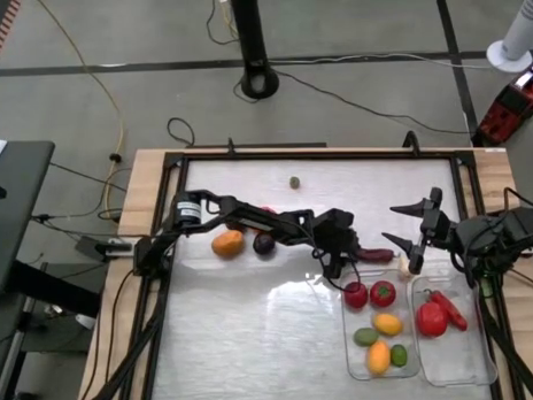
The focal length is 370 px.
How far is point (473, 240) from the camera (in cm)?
63.0
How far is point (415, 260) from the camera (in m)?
0.718
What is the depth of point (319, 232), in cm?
89.5
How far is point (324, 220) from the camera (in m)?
0.864
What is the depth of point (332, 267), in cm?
96.5
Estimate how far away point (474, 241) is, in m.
0.629
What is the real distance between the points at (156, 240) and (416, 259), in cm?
57.6
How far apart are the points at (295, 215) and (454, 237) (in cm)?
37.0
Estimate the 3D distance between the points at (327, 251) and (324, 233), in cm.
9.4
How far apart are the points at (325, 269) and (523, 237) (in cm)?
48.4
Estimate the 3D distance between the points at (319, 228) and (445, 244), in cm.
30.0
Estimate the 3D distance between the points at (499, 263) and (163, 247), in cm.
80.5
